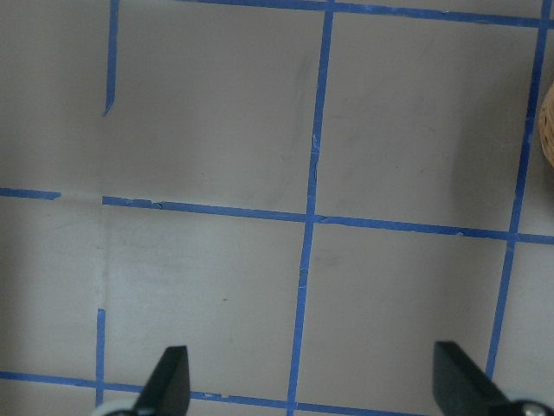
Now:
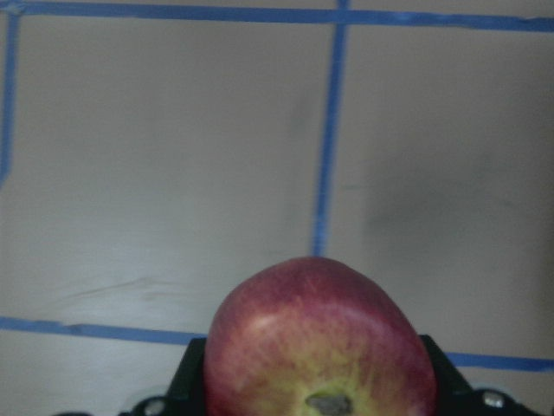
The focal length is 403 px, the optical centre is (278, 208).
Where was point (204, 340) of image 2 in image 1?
on the gripper
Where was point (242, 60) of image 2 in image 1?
[266, 34]
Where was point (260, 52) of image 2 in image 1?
[277, 29]
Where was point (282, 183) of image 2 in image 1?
[290, 114]
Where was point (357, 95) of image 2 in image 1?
[338, 58]
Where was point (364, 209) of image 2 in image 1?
[342, 131]
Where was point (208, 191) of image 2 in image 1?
[242, 119]
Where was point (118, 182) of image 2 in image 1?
[184, 112]
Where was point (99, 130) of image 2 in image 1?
[172, 78]
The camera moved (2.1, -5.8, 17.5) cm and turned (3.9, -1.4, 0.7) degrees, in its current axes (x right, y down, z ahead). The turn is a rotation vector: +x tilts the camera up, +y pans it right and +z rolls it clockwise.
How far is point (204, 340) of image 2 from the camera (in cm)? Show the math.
Match in image 1: it moves with the camera, so can't triangulate
Depth ≈ 14.9 cm
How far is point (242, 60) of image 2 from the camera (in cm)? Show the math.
Match in image 1: (266, 34)
Lens distortion: small
With the camera's turn undone = (266, 34) rotated by (-3.9, 1.4, -0.7) degrees = (274, 66)
Parallax in x = 274 − 242 = 32 px
Pixels from centre = 274 − 278 = -4 px
Depth = (focal length × move right − pixels from centre × move ahead) ÷ parallax = (403 × 2.1 − (-4) × 17.5) ÷ 32 = (846.3 − (-70)) ÷ 32 = 916.3 ÷ 32 = 28.6 cm
